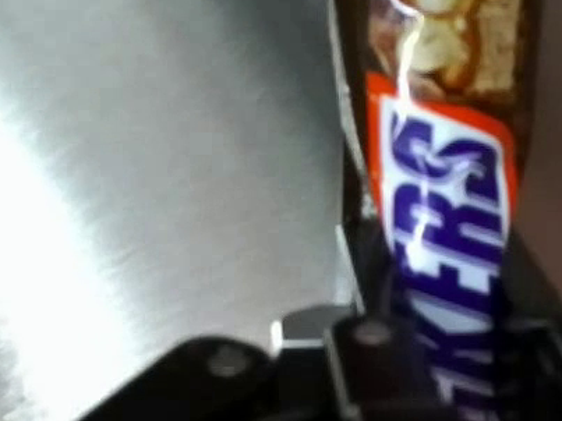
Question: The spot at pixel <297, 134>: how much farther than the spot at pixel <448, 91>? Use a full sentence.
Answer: The range offset of the spot at pixel <297, 134> beyond the spot at pixel <448, 91> is 5.9 cm.

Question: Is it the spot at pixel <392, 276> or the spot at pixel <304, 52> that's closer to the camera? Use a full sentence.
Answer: In this photo, of the spot at pixel <392, 276> and the spot at pixel <304, 52>, the one closer to the camera is the spot at pixel <392, 276>.

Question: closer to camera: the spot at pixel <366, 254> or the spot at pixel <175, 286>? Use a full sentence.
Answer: Comparing the spot at pixel <366, 254> and the spot at pixel <175, 286>, the smaller distance from the camera belongs to the spot at pixel <366, 254>.

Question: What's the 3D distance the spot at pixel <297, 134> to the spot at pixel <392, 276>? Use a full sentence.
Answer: As the crow flies, the spot at pixel <297, 134> to the spot at pixel <392, 276> is 6.1 cm.

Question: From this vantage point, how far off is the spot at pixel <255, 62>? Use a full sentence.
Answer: The picture puts the spot at pixel <255, 62> at a depth of 19.4 cm.

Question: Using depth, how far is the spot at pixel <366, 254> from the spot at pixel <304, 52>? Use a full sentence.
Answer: Going straight from the spot at pixel <366, 254> to the spot at pixel <304, 52> covers 5.8 cm.

